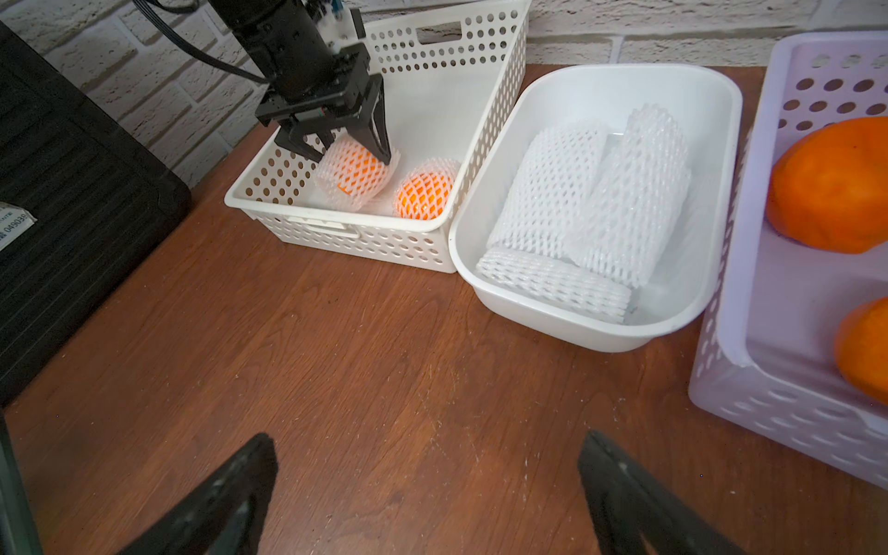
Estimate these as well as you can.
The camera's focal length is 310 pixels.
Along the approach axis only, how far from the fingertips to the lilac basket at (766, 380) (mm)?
41 millimeters
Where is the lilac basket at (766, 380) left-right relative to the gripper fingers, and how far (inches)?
Right: 5.8 inches
